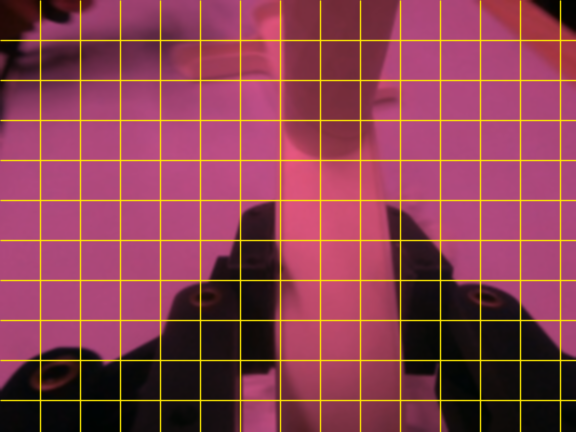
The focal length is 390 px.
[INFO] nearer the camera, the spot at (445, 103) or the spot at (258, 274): the spot at (258, 274)
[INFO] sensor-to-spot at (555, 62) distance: 0.41 metres
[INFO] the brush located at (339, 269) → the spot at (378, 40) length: 0.05 metres
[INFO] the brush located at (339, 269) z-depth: 0.09 metres
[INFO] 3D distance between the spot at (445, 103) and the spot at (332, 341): 0.32 metres
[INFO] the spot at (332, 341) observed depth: 0.08 metres
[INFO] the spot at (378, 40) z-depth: 0.08 metres
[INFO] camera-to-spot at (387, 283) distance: 0.08 metres
